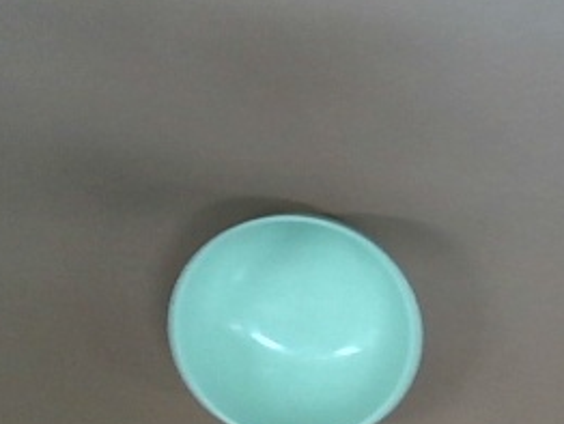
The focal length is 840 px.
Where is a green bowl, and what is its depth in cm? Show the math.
Position in the image: (295, 319)
Edge pixels: (168, 330), (420, 330)
Apparent span = 420 - 168 = 252 px
Real span ≈ 14.2 cm
Distance from the camera = focal length × real span / apparent span = 840 × 14.2 / 252 = 47.3 cm
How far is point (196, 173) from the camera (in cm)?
48.0
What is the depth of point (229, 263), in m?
0.482
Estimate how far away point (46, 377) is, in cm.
52.0
